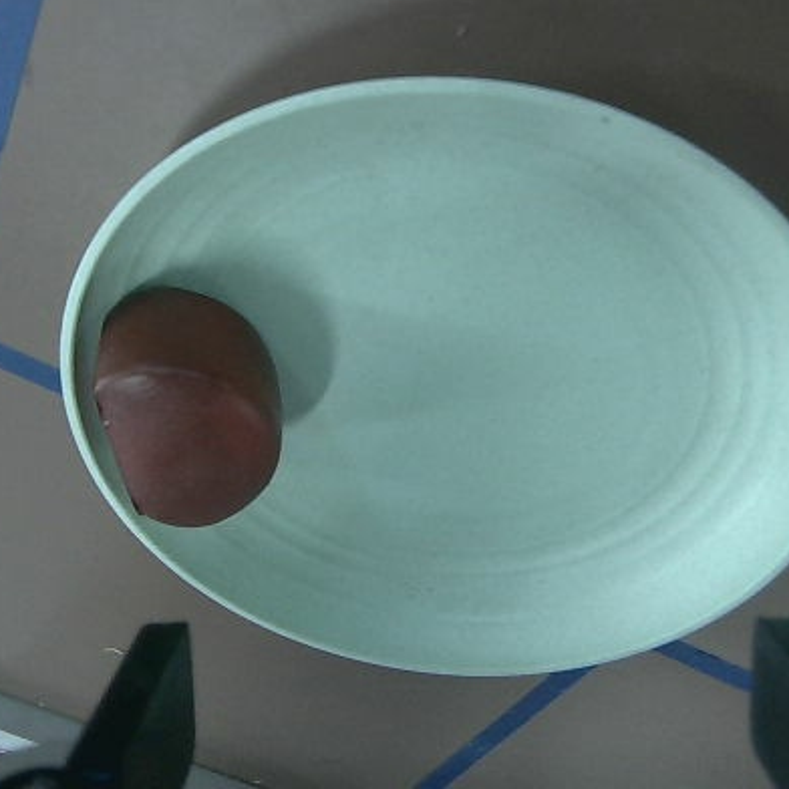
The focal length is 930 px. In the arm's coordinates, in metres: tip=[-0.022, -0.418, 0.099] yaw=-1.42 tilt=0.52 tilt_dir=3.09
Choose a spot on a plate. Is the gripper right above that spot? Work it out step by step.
Plate: pixel (564, 355)
Going straight down, the gripper lands at: (482, 311)
Gap right in the picture ≈ 0.022 m
Gap up in the picture ≈ -0.013 m
Picture right, in the arm's axes = (cos(yaw), sin(yaw)) = (cos(-1.42), sin(-1.42)) = (0.150, -0.989)
Picture up, in the arm's axes = (-sin(yaw), cos(yaw)) = (0.989, 0.150)
Move = gap right × picture right + gap up × picture up = 0.022 × (0.150, -0.989) + (-0.013) × (0.989, 0.150) = (-0.010, -0.024) m
Target = tip + move = (-0.022, -0.418) + (-0.010, -0.024) = (-0.032, -0.442) m
Length of the move = √((-0.010)² + (-0.024)²) = 0.026 m
Lined up (within 0.02 m)? 0.026 ≥ 0.02, so no
